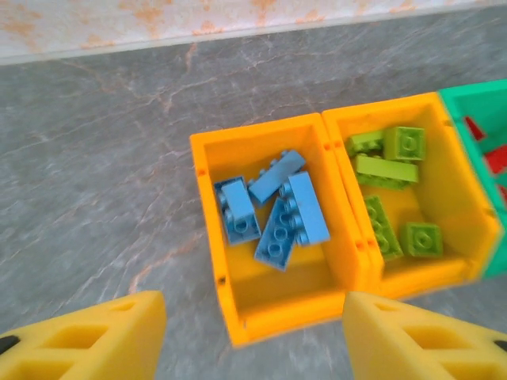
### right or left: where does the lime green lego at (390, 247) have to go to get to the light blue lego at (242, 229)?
left

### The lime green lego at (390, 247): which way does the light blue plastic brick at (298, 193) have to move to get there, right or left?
right

